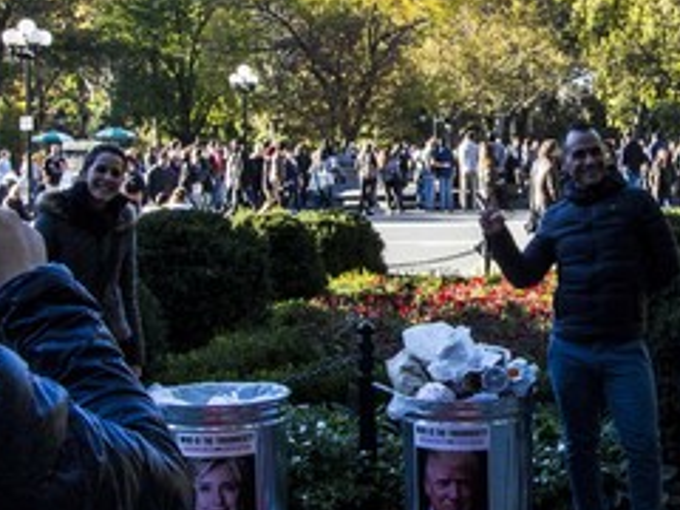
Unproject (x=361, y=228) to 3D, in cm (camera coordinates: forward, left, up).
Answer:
(1717, -25, 31)

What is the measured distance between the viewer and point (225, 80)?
53244 mm

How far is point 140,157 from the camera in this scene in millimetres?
46043

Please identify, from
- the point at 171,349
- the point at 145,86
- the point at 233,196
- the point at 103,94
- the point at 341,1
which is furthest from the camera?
the point at 103,94

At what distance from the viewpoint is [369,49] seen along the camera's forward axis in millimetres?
45764

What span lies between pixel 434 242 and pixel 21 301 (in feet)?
81.3

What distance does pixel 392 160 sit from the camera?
36.8m

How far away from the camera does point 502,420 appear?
6.34 meters

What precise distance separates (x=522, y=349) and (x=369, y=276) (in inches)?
202

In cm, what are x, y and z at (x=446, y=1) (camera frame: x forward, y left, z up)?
(4991, -356, 853)

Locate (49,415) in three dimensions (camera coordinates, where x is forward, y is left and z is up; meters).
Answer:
(1.73, 0.32, -0.18)

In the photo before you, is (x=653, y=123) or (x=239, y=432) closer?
(x=239, y=432)

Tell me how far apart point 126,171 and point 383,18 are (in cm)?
4026

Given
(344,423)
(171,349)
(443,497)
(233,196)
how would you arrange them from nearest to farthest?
(443,497)
(344,423)
(171,349)
(233,196)

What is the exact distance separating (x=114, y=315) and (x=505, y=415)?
77.6 inches

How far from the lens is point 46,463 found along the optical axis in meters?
1.73

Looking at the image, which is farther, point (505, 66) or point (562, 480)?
point (505, 66)

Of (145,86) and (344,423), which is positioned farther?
(145,86)

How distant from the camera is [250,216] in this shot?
15.1 metres

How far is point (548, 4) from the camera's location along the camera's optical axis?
52.8 m

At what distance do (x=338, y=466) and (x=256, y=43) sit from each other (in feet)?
135

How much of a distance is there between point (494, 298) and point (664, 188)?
18.6 m

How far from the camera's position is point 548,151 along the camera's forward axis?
2037cm
